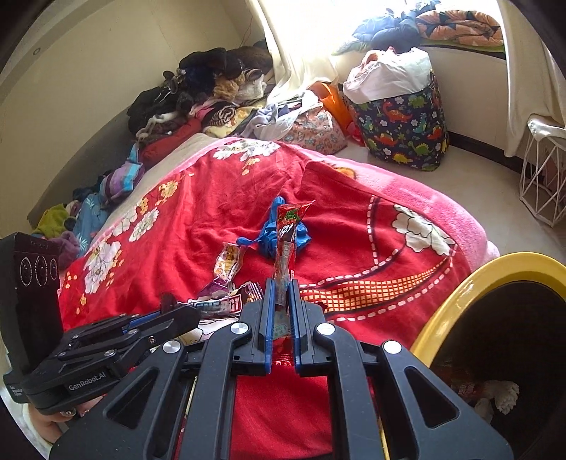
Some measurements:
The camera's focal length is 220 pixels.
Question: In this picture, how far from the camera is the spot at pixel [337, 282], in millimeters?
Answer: 191 mm

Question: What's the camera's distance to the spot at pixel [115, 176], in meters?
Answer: 0.980 m

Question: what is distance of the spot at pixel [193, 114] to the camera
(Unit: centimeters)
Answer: 138.6 cm

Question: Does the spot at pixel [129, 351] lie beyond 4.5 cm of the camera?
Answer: Yes

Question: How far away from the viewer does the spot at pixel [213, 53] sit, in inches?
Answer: 45.9 in

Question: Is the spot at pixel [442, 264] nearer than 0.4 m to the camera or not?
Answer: Yes

